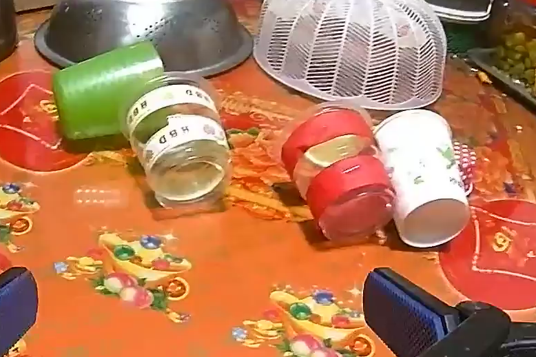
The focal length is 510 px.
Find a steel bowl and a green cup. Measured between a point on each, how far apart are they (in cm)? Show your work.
Steel bowl: at (116, 7), depth ≈ 50.0 cm
Green cup: at (97, 87), depth ≈ 37.2 cm
Gap across the image ≈ 10.0 cm
Depth gap = 50.0 - 37.2 = 12.8 cm
Straight-line distance = √(gap across the image² + depth gap²) = √(10.0² + 12.8²) = 16.2 cm
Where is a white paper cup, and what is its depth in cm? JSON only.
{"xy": [415, 140], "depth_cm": 33.1}
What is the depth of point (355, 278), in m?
0.31
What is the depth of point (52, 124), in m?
0.43
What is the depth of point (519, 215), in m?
0.37
